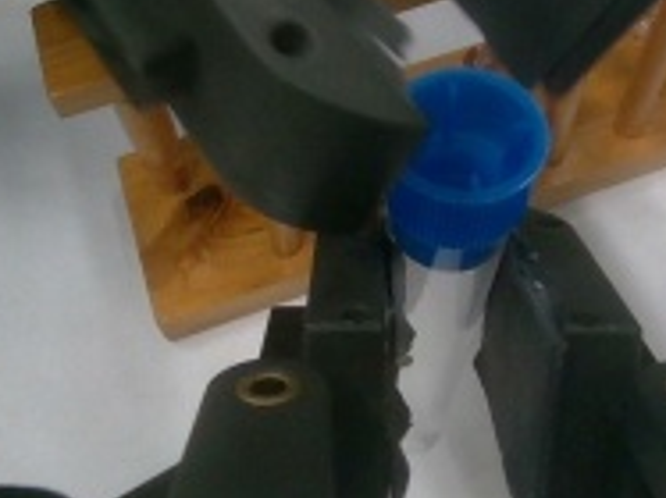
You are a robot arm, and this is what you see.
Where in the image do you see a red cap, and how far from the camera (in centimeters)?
Not in view
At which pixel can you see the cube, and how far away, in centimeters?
Not in frame
